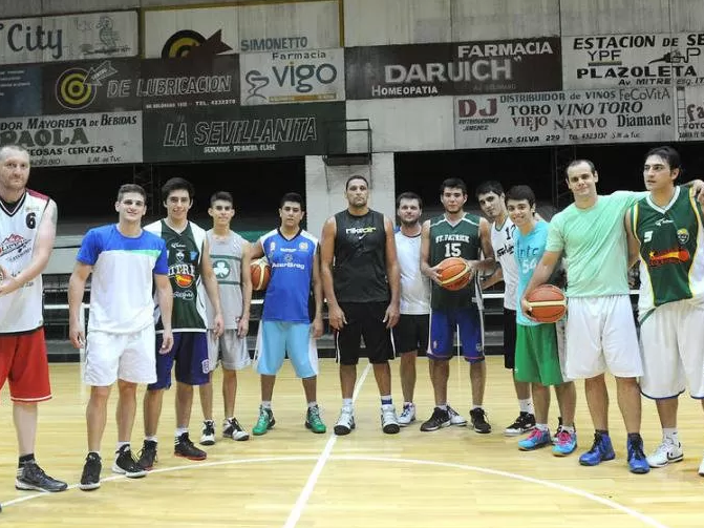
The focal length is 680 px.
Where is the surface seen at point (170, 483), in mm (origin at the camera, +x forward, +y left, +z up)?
(3834, 1024, -1237)

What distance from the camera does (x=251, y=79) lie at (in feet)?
46.6

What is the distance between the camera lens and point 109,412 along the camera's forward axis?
6.00 metres

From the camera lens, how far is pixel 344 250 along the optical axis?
5164 millimetres

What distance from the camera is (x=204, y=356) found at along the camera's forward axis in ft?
14.8

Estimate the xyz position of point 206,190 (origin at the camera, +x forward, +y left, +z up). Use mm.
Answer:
(17187, 3695, 1862)

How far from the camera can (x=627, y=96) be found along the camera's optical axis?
44.5 ft

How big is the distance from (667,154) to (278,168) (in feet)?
45.8

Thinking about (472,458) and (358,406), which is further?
(358,406)

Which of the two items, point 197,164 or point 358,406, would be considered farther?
point 197,164

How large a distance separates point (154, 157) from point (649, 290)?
12.3m

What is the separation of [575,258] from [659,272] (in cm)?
49

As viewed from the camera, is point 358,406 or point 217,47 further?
point 217,47

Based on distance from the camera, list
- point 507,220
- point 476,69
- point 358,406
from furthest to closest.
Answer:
point 476,69, point 358,406, point 507,220

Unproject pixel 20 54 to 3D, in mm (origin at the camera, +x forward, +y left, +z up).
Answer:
(14596, 7128, 4513)

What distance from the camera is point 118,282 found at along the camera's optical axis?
3836 millimetres

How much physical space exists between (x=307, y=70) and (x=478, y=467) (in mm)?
11445

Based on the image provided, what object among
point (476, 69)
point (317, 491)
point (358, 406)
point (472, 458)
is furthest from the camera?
point (476, 69)

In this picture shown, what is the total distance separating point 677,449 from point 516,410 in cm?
192

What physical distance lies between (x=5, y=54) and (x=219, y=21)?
4.70 m

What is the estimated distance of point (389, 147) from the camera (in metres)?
14.1

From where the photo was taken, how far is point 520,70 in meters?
13.7

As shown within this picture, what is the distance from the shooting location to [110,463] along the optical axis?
4.27 meters
